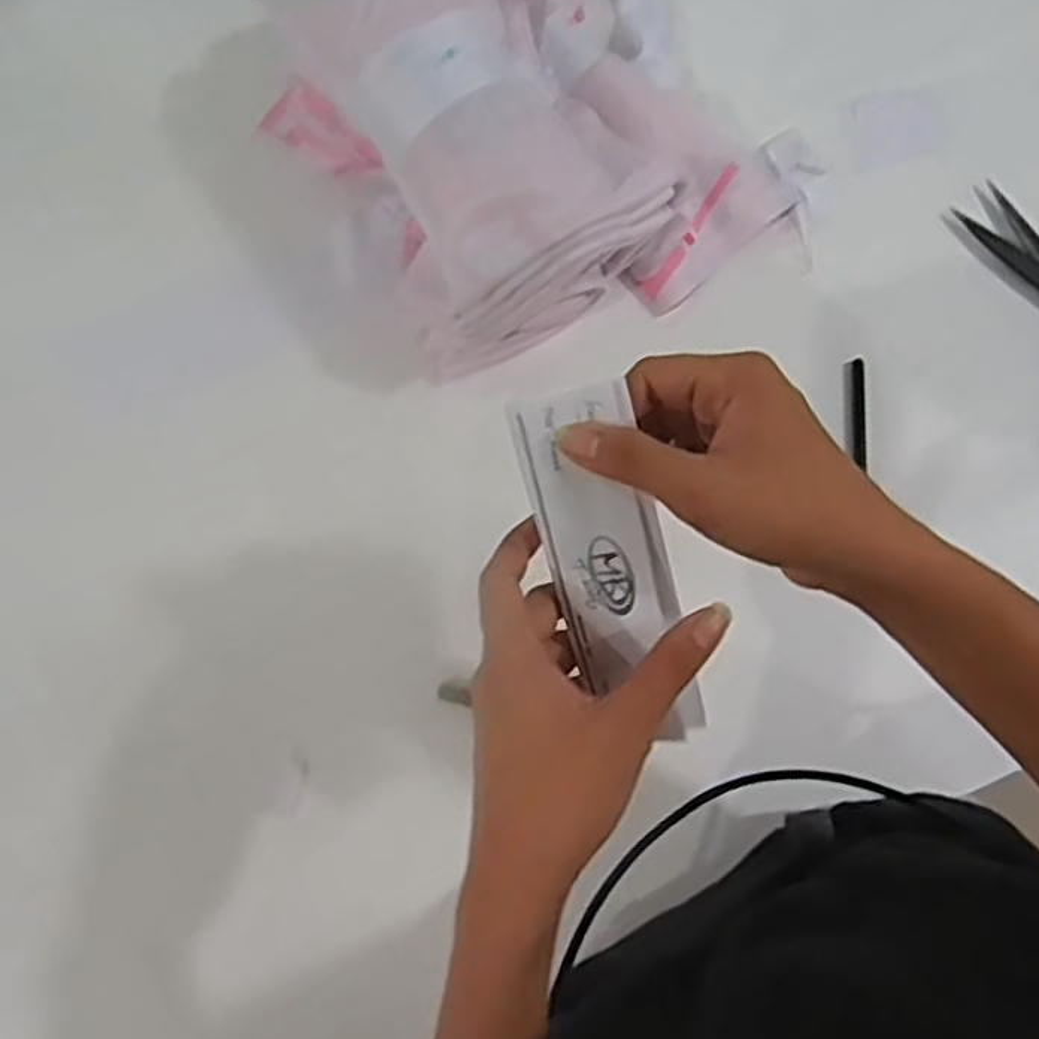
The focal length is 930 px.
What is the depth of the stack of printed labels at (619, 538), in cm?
40.3
